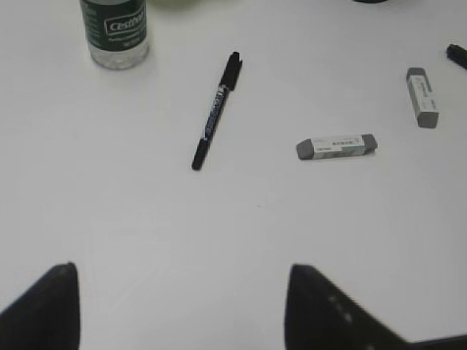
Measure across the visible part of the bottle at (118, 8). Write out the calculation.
Actual span: about 5.6 cm
Endpoints: (82, 11), (146, 7)
Apparent span = sqrt((146 - 82)^2 + (11 - 7)^2) = 64 px
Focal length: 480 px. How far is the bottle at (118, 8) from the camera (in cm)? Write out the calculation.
Depth = focal length * actual span / apparent span = 480 * 5.6 / 64 = 42.0 cm
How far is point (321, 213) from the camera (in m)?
0.385
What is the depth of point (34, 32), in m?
0.497
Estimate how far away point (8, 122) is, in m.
0.432
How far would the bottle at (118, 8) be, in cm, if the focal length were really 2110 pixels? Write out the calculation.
Depth = focal length * actual span / apparent span = 2110 * 5.6 / 64 = 184.6 cm
